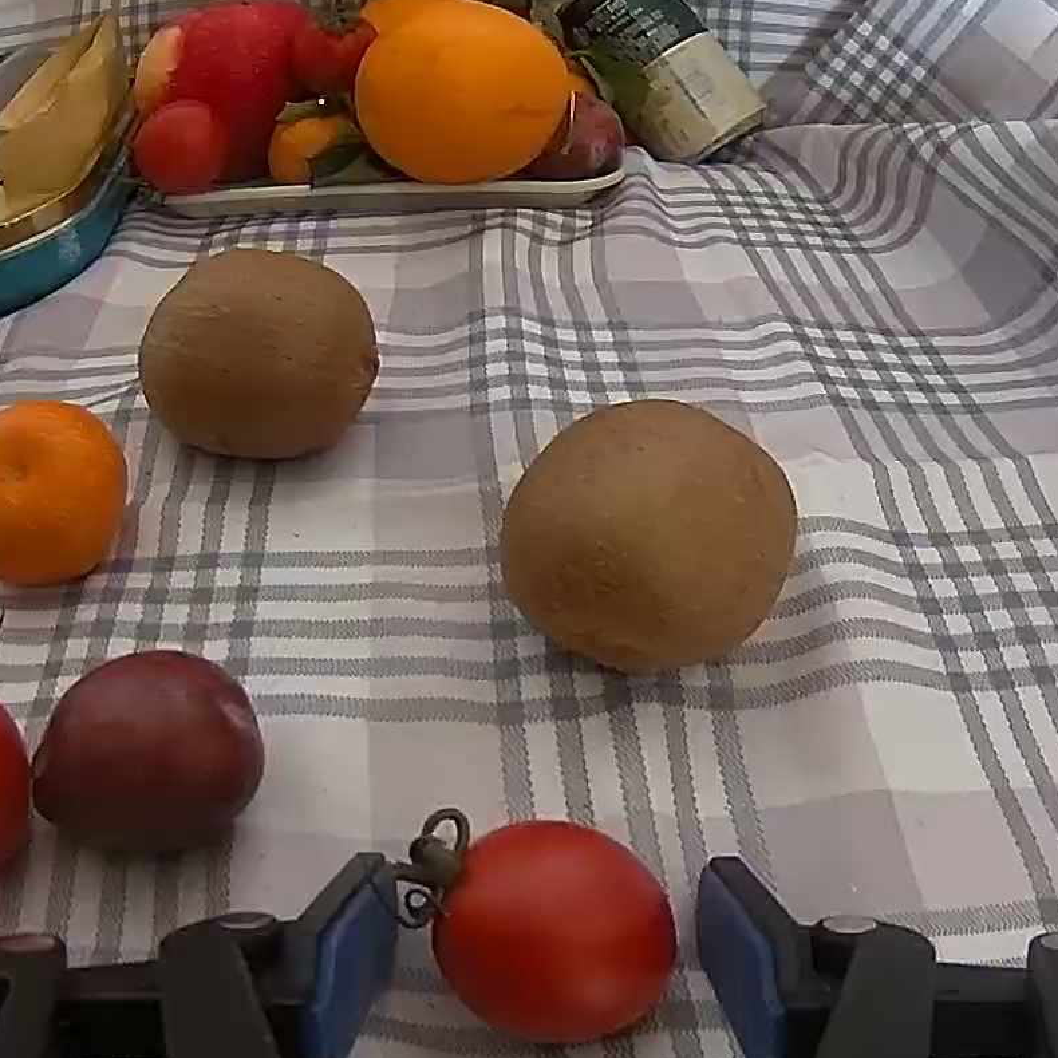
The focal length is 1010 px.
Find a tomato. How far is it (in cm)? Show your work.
Location: (555, 931)
Edge pixels: (452, 886), (667, 987)
Size in pixels = √((667 - 452)² + (987 - 886)²) = 238 px
Actual size ≈ 3.5 cm
Distance from the camera = focal length × actual size / size in pixels = 1010 × 3.5 / 238 = 14.9 cm
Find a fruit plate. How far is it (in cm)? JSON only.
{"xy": [398, 194], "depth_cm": 32.6}
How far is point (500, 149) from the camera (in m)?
0.31
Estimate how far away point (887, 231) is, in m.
0.34
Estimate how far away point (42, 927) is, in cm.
15.7
